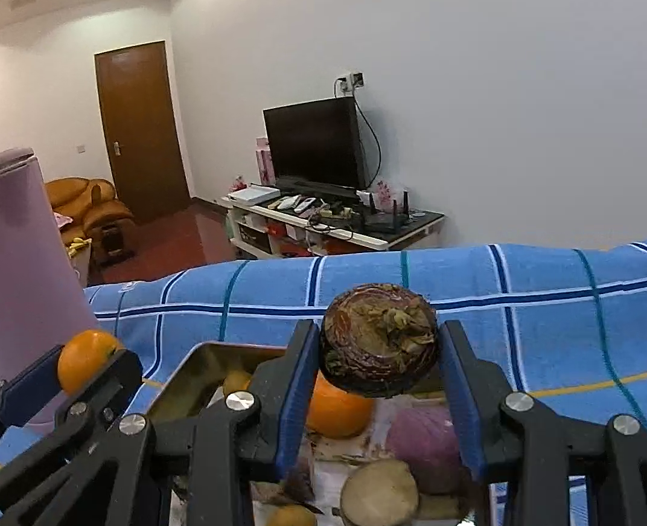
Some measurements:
Prompt: Straight-line distance, the dark brown mangosteen at (379, 348) to point (466, 256)?
Response: 21 cm

Prompt: How much larger is the depth of the purple round fruit at (427, 435) than that of the dark brown mangosteen at (379, 348)?
Response: 5 cm

Prompt: 19 cm — is point (466, 256) closer than that to the camera?
Response: nope

Prompt: Depth estimate for point (332, 52), please.
Response: 170 cm

Prompt: Not the pixel distance, the real one: how far is point (232, 111) from the purple round fruit at (427, 435)?
Response: 305 cm

Prompt: Need depth of point (301, 130) from the camera.
Response: 188 cm

Prompt: In terms of depth, which comes first from the camera: point (624, 17) or point (145, 190)?
Response: point (624, 17)

Prompt: How far off is point (232, 111) from whoever took this picture?
Response: 279 cm

